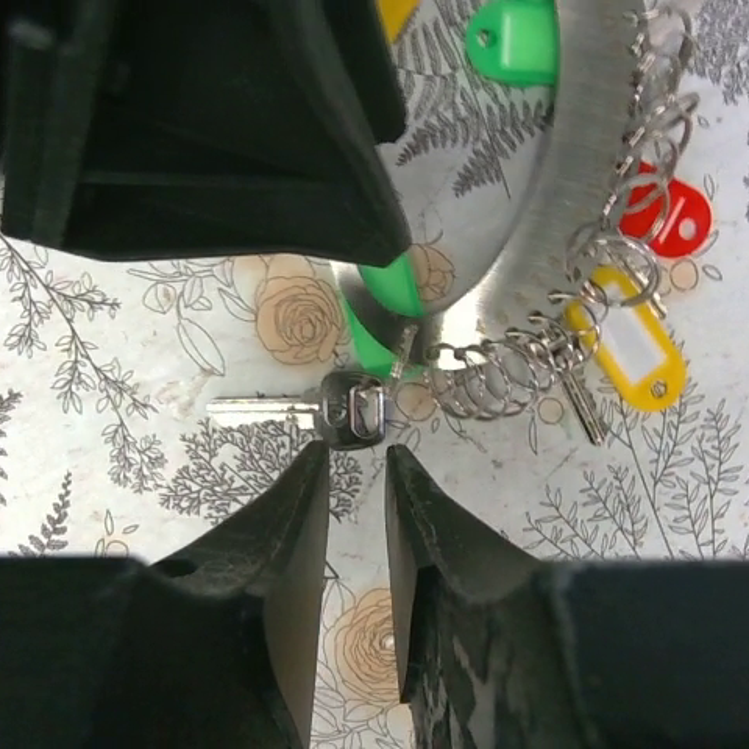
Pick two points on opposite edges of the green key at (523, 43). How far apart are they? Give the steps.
True size ≈ 2.6 cm
Edge pixels: (465, 43), (557, 43)
Size in the image = 557 - 465 = 92 px
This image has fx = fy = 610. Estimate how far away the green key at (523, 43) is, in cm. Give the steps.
Distance = focal length · true size / size in the image = 610 · 2.6 / 92 = 17.2 cm
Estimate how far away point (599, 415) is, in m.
0.188
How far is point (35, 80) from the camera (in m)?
0.076
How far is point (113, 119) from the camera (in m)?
0.102
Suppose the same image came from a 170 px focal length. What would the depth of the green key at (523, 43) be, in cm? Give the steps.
Distance = focal length · true size / size in the image = 170 · 2.6 / 92 = 4.8 cm
